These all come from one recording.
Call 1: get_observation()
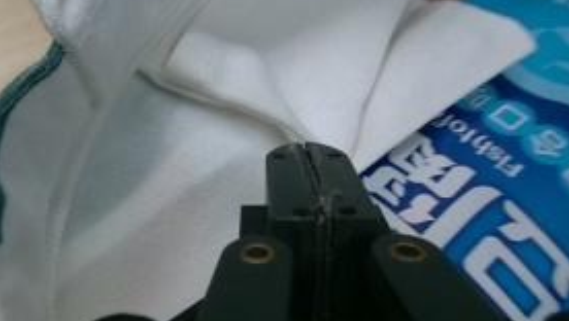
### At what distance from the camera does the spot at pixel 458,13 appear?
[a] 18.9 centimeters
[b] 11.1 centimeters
a

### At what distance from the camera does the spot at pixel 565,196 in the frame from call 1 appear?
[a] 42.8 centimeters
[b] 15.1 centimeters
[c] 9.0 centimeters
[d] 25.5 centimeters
b

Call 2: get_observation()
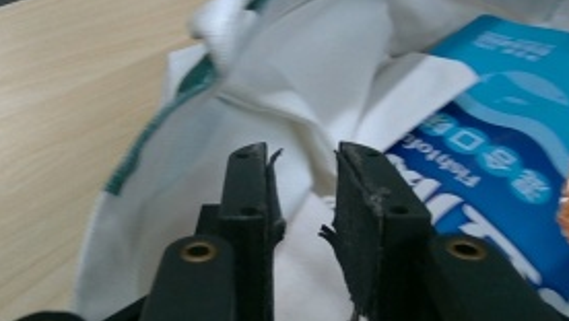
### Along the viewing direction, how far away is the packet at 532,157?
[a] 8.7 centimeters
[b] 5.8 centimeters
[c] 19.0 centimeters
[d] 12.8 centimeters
c

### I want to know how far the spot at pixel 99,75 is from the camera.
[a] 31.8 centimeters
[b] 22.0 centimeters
a

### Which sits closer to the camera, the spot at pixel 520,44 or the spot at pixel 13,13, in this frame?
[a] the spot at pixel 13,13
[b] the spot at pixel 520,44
b

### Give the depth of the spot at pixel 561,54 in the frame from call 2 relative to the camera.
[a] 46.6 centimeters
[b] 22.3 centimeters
b

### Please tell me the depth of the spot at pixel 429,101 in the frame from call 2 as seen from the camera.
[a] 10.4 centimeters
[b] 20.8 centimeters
b

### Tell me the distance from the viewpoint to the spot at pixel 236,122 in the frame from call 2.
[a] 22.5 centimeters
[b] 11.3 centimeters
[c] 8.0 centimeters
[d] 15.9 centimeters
d

